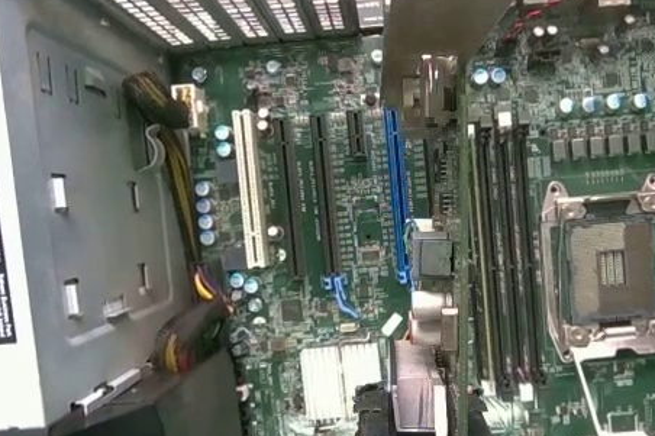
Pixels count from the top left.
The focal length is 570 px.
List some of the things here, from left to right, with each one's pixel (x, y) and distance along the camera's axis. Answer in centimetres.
- black cable bundle: [152, 97], 25.1 cm
- black cable bundle: [187, 338], 25.7 cm
- white heatsink: [331, 375], 32.1 cm

